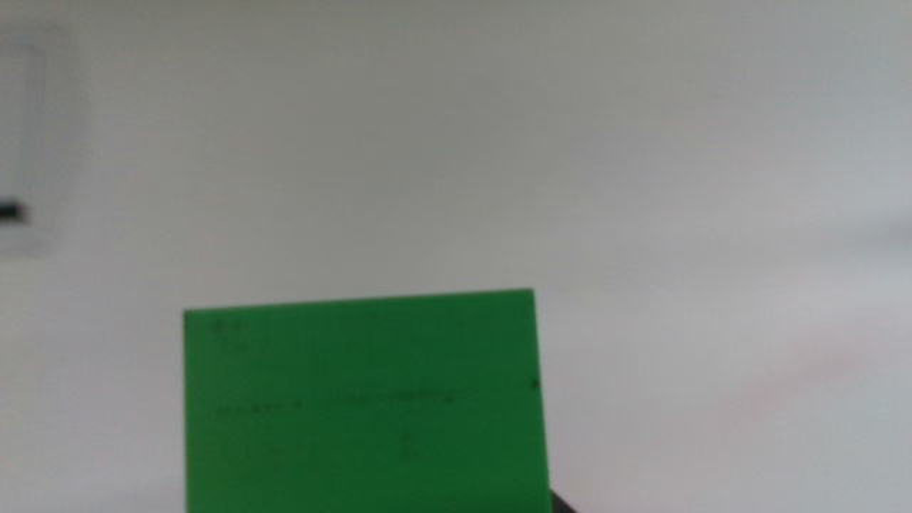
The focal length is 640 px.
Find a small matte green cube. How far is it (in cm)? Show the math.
Location: (362, 406)
Endpoints: (186, 405), (542, 401)
Size in pixels = √((542 - 186)² + (405 - 401)²) = 356 px
True size ≈ 5.1 cm
Distance from the camera = focal length · true size / size in pixels = 640 · 5.1 / 356 = 9.2 cm
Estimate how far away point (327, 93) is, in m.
0.335
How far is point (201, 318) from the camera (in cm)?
9.4
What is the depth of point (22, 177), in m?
0.330
